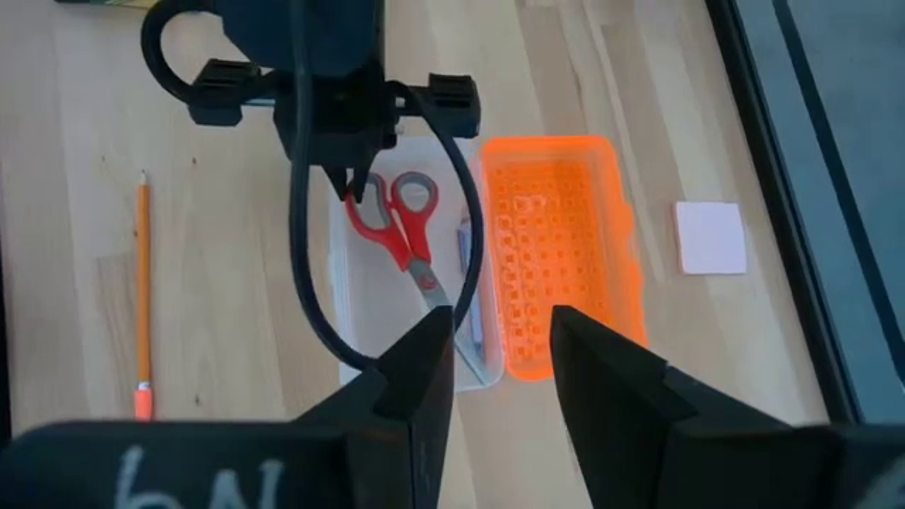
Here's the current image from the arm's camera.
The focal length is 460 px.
Which way, and how far, should the hand shift sideways to be centered on the orange pencil seen at [143, 204]? -> left: 26.6 cm
Tell me the sideways distance I'd have to cover to line up with the orange lid seen at [563, 260]. -> right: 9.8 cm
distance camera the orange pencil seen at [143, 204] -> ~37.8 cm
